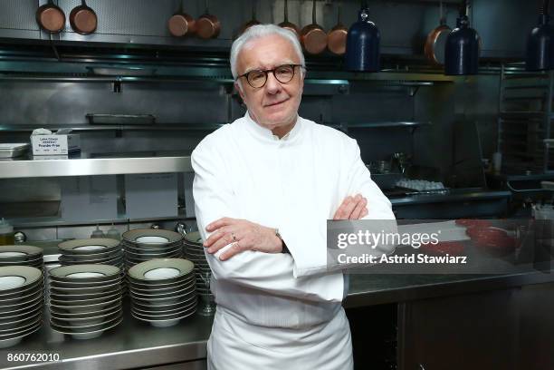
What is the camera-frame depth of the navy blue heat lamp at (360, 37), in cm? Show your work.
Opposite edges: (363, 4), (363, 72)
True size across the view ~ 30.3 cm
Size in the image = 72 - 4 = 68 px
Focal length ~ 500 px
Distance = focal length * true size / size in the image = 500 * 30.3 / 68 = 222.8 cm
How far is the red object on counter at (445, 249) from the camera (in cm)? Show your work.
Opposite edges: (420, 248), (464, 248)
True size across the view ~ 20.2 cm
Size in the image = 464 - 420 = 44 px
Distance = focal length * true size / size in the image = 500 * 20.2 / 44 = 229.5 cm
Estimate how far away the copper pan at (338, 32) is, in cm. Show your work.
Opposite edges: (339, 3), (334, 54)
True size across the view ~ 35.9 cm
Size in the image = sqrt((339 - 334)**2 + (54 - 3)**2) = 51 px
Distance = focal length * true size / size in the image = 500 * 35.9 / 51 = 352.0 cm
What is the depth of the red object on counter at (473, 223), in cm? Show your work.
Opposite edges: (456, 223), (491, 223)
True size across the view ~ 17.7 cm
Size in the image = 491 - 456 = 35 px
Distance = focal length * true size / size in the image = 500 * 17.7 / 35 = 252.9 cm
